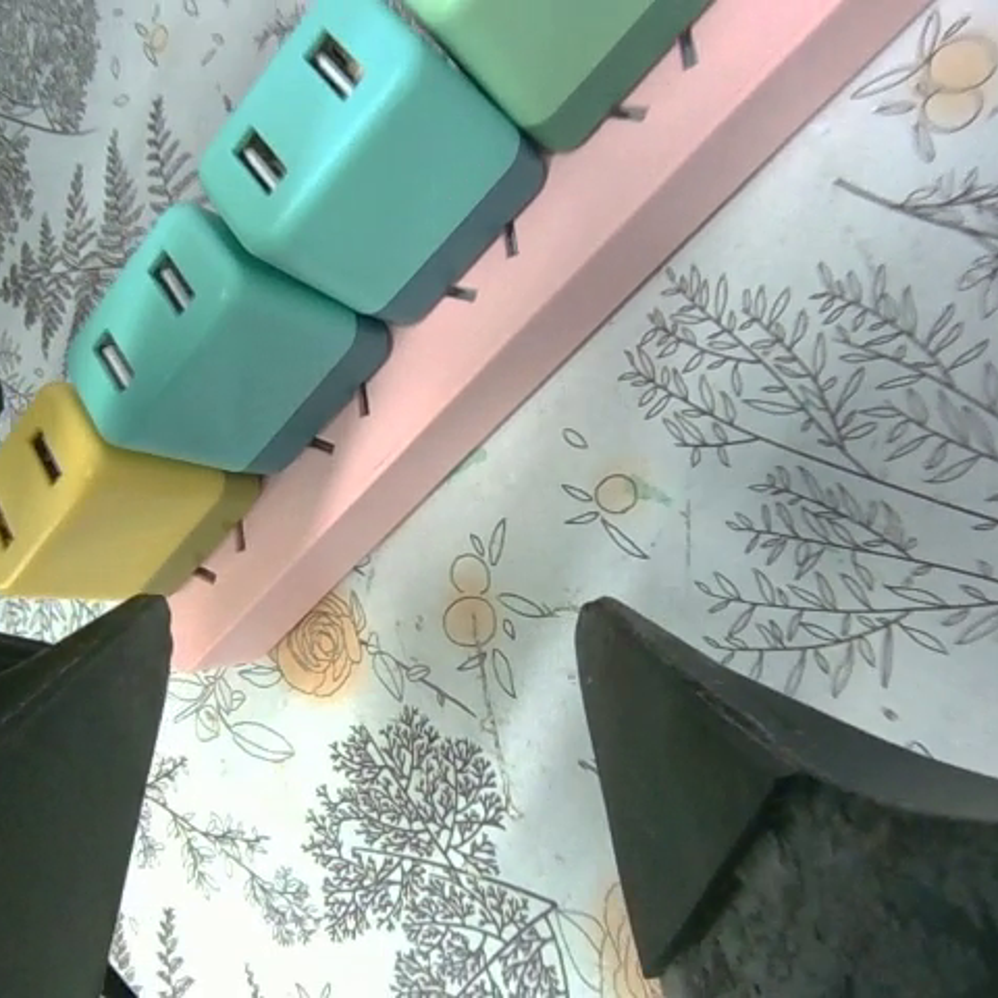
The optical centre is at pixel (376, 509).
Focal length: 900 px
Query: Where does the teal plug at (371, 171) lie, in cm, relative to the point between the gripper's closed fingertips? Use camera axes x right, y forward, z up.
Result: (0.0, -1.3, 7.0)
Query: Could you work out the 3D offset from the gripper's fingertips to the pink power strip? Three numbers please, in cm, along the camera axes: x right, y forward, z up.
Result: (4.7, 0.4, 7.4)
